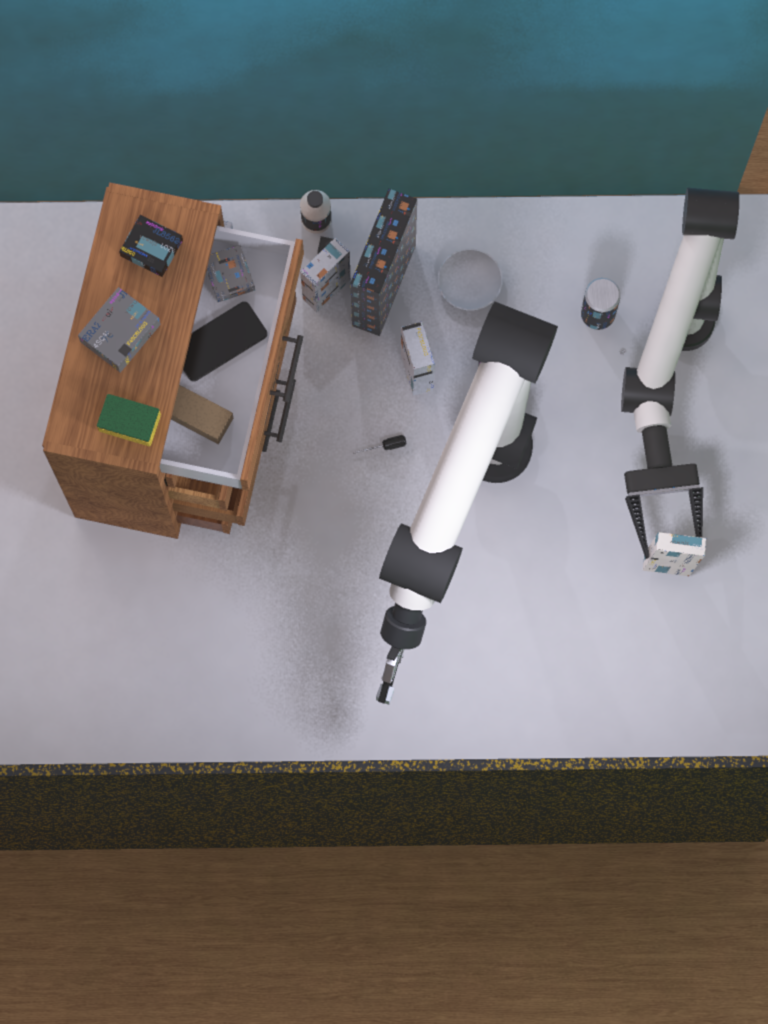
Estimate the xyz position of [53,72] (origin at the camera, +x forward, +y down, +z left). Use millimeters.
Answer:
(5565, -879, 661)

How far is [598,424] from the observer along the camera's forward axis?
520.7 cm

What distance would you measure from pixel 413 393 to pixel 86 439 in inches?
30.17

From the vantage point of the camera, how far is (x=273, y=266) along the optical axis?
4855 millimetres

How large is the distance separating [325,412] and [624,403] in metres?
0.565

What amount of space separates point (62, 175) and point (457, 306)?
1.295 metres

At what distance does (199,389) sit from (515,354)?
599 mm

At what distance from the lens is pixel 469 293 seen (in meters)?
5.262

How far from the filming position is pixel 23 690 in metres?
5.092

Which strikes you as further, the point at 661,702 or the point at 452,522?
the point at 661,702

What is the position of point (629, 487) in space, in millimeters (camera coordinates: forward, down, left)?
(5051, -44, -445)

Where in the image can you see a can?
[600, 303]

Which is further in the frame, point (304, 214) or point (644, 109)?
point (644, 109)

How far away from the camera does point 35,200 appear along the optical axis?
20.659ft

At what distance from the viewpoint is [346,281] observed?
5257 mm

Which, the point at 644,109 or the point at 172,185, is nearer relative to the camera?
the point at 644,109

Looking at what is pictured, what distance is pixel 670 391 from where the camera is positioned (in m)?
5.064

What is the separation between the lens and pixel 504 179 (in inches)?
244.03
